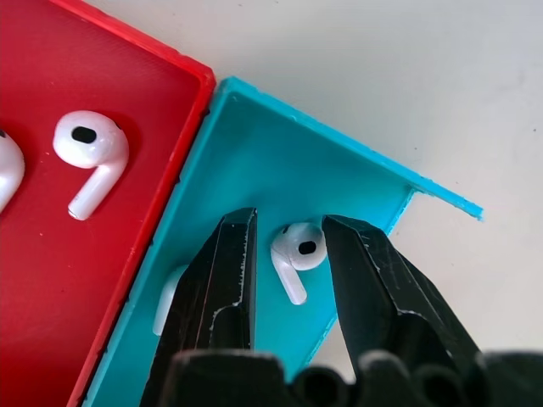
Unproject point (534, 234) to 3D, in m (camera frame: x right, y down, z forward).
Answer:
(0.103, 0.014, 0.128)

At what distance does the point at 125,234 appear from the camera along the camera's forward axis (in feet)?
0.343

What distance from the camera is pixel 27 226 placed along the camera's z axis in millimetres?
100

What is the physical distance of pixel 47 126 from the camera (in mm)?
93

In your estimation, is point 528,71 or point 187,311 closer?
point 187,311

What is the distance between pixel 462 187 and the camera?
0.117m

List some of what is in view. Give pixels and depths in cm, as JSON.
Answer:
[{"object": "earbud", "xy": [297, 249], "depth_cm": 10.1}, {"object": "blue tray", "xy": [339, 170], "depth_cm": 10.7}]

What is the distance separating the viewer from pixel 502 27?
0.104 m

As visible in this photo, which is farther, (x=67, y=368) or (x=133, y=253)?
(x=67, y=368)

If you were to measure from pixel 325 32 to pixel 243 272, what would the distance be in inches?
2.88

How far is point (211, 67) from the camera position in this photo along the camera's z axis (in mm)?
95

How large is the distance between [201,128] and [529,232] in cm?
13.0

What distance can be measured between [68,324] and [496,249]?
0.516 feet

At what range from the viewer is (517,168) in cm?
11.9

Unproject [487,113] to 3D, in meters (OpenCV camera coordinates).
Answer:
(0.074, -0.029, 0.111)

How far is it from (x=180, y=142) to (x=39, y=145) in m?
0.050

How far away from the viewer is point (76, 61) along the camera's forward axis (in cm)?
8.8

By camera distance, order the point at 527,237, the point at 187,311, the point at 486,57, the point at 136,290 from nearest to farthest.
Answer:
the point at 187,311
the point at 136,290
the point at 486,57
the point at 527,237
